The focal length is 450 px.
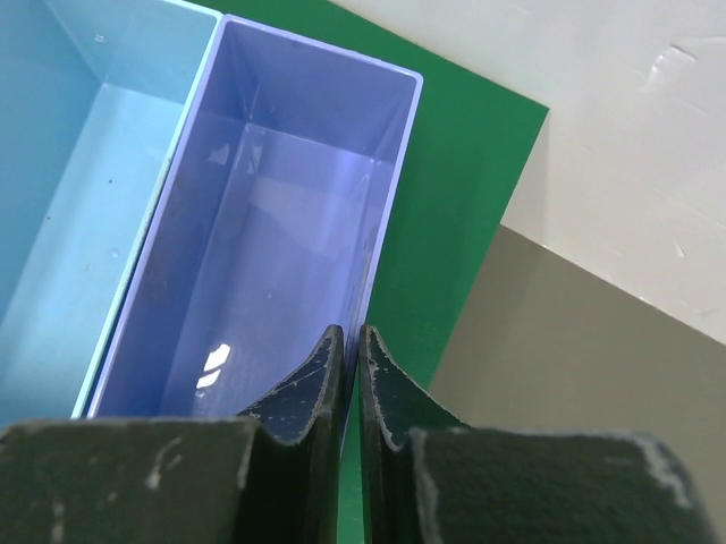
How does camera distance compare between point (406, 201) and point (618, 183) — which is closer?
point (406, 201)

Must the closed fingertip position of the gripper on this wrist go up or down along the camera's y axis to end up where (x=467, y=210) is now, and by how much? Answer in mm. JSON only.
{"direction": "up", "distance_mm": 52}

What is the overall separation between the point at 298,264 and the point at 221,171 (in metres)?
0.054

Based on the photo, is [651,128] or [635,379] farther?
[635,379]

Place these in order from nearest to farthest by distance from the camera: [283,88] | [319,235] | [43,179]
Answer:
[283,88]
[319,235]
[43,179]

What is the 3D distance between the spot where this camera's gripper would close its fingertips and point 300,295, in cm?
6.5

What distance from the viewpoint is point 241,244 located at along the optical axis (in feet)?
0.684

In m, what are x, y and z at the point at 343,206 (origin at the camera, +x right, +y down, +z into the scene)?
(-0.010, -0.034, 0.216)

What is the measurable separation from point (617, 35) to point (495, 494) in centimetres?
22.4

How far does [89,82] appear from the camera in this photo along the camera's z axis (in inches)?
9.66

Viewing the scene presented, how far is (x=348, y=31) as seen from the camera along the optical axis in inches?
9.43

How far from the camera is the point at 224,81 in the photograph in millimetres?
171

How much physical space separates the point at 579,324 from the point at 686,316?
89 mm

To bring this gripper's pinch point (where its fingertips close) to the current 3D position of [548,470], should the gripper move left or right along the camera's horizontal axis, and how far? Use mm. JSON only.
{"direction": "right", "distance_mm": 17}

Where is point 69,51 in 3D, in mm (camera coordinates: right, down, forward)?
(-151, -116, 227)

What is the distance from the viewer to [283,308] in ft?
0.677

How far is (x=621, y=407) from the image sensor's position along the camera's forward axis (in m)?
0.318

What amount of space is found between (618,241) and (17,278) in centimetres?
36.6

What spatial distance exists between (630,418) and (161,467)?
36.3 centimetres

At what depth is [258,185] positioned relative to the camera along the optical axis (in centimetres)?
21.3

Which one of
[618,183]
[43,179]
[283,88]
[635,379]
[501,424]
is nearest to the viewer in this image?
[283,88]

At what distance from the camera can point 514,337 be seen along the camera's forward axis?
0.320 meters

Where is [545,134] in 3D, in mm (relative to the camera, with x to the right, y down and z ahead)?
(105, -82, 255)

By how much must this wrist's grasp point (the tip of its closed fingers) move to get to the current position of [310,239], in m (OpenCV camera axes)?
(-0.021, -0.037, 0.064)

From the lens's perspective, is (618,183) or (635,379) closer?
(618,183)

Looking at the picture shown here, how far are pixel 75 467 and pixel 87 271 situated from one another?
24.3 cm

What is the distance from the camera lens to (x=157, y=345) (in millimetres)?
172
